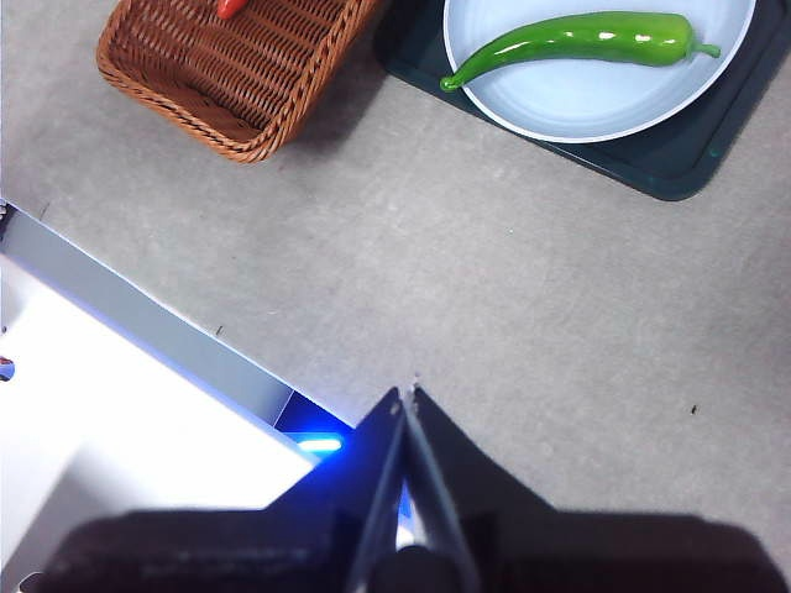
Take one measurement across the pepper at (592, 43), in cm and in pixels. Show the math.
True size: about 14.3 cm
Opposite edges: (467, 58), (694, 31)
Apparent size = sqrt((694 - 467)^2 + (58 - 31)^2) = 229 px
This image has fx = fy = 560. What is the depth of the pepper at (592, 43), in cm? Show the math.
Distance = focal length * true size / apparent size = 560 * 14.3 / 229 = 35.0 cm
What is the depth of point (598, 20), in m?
0.364
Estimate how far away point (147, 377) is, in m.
0.495
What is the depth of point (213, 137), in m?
0.413
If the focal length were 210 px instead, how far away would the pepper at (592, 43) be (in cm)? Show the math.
Distance = focal length * true size / apparent size = 210 * 14.3 / 229 = 13.1 cm
